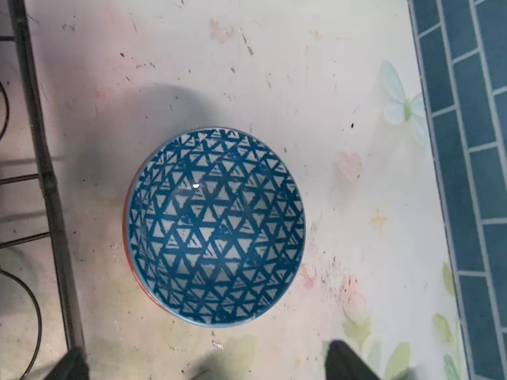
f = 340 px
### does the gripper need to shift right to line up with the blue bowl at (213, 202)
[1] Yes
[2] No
1

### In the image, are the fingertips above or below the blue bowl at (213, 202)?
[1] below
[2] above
1

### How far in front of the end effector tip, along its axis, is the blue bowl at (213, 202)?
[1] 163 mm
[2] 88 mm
1

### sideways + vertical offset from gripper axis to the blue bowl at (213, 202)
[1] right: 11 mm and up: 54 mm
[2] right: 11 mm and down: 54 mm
2

